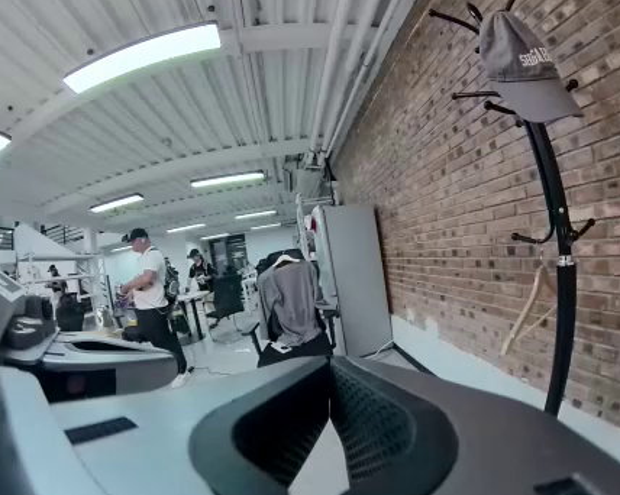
The photo places the surface at x=484, y=382 at a depth of 0.92m.
The surface at x=196, y=112 lies at roughly 2.28m from the camera.
The surface at x=420, y=81 is at a depth of 1.10m.
Of the surface at x=481, y=345 and the surface at x=451, y=362, the one nearer the lens is the surface at x=481, y=345.
